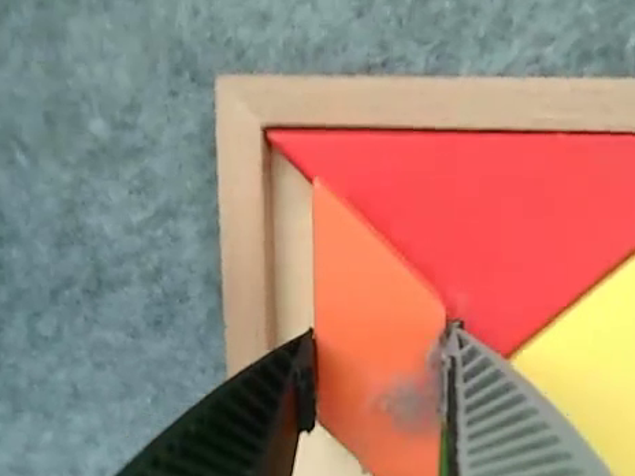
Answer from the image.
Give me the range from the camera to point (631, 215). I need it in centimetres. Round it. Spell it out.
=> Twelve centimetres
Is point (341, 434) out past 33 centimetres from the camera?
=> No
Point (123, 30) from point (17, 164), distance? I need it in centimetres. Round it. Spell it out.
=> Four centimetres
